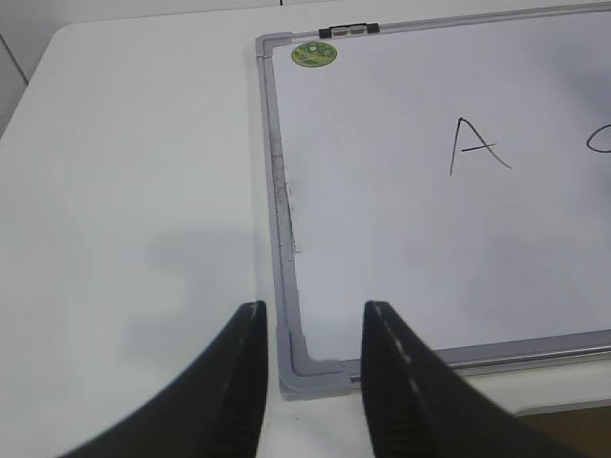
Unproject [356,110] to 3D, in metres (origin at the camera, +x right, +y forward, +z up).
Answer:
(0.054, 0.495, 0.109)

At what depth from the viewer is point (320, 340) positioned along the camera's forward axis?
332 millimetres

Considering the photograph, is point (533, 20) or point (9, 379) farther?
point (533, 20)

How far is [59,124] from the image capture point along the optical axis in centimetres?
51.5

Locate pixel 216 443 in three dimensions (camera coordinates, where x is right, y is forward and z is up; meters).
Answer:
(-0.012, 0.065, -0.031)

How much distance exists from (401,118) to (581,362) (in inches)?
10.66

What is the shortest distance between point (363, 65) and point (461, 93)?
0.384ft

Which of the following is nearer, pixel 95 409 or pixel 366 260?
pixel 95 409

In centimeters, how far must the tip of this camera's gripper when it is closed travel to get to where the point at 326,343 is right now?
21.8

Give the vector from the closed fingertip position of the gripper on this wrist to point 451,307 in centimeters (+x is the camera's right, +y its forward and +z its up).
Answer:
(10.3, 22.1, -3.7)

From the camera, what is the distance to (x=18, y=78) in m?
0.707

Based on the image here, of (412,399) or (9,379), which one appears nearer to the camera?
(412,399)

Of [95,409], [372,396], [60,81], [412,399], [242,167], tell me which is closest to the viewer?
[412,399]

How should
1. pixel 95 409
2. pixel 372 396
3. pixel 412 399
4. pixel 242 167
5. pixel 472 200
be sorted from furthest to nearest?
1. pixel 242 167
2. pixel 472 200
3. pixel 95 409
4. pixel 372 396
5. pixel 412 399

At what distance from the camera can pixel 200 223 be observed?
16.33 inches

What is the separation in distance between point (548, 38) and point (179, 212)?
0.473 m

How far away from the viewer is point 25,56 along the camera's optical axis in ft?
2.279

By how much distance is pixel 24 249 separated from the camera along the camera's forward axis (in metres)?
0.407

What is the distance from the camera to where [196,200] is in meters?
0.433

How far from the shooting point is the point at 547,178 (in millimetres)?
419

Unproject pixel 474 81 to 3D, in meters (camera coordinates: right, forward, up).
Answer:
(0.185, 0.517, 0.144)

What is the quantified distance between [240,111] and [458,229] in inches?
10.48

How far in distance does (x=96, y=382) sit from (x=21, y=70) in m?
0.579

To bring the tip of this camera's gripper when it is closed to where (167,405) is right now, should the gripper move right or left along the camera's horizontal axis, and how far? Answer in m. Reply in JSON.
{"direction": "left", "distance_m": 0.024}

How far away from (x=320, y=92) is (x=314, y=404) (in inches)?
13.14

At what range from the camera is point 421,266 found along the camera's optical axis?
14.42 inches

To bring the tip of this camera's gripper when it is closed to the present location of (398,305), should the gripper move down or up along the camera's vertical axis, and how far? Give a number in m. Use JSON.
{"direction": "down", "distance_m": 0.036}
